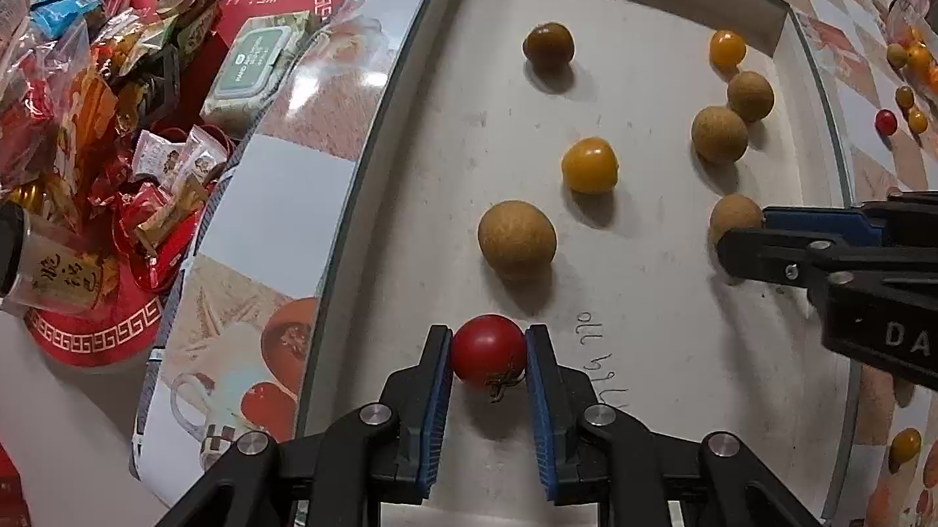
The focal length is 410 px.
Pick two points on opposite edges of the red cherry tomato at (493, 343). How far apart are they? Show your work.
True span ≈ 2.2 cm
Edge pixels: (471, 385), (507, 319)
Span in pixels = √((507 - 471)² + (385 - 319)²) = 75 px
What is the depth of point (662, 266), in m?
0.15
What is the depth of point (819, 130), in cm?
15.7
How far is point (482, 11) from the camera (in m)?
0.19
